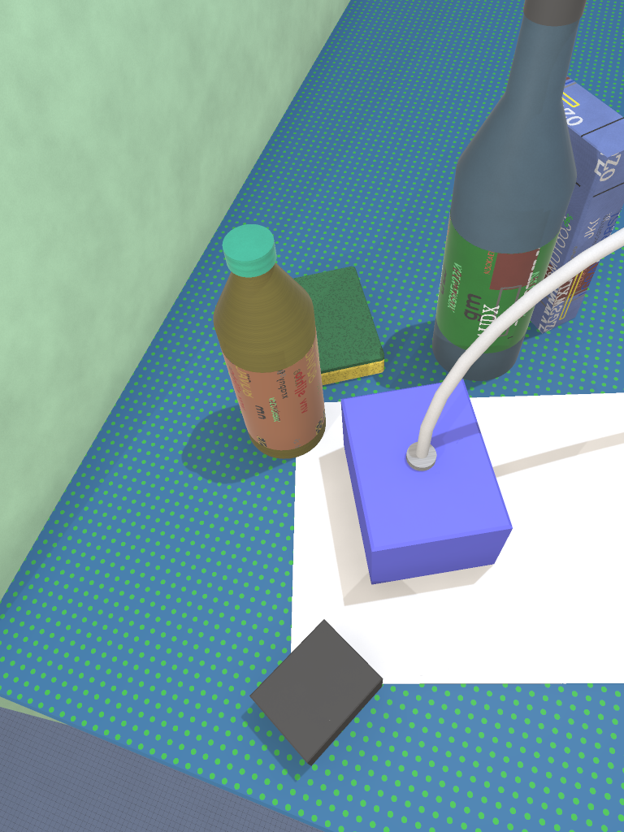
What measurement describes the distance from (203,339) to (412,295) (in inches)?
7.97

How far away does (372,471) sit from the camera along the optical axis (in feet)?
1.418

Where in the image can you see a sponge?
(343, 326)

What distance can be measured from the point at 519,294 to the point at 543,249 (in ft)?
0.131

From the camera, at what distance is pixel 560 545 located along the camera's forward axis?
472 mm

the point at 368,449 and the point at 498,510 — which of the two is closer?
the point at 498,510

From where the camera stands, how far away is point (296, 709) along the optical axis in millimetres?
396

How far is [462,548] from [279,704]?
154mm

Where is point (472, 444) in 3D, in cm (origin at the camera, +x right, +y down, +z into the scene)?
(11.0, 2.0, 43.7)

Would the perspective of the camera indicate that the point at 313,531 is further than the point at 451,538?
Yes

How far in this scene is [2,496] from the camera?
0.457 m

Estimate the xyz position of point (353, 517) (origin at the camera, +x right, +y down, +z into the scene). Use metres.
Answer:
(0.032, 0.078, 0.496)

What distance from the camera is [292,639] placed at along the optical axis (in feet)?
1.483

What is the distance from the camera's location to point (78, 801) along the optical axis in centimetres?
105.6

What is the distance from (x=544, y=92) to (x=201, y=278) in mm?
378

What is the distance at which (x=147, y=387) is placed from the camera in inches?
22.71

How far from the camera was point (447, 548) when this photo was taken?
1.379 ft

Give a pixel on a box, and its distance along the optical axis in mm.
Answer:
[317, 691], 401 mm

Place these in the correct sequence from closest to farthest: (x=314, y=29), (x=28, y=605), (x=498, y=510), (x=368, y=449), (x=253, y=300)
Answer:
(x=253, y=300) < (x=498, y=510) < (x=368, y=449) < (x=28, y=605) < (x=314, y=29)
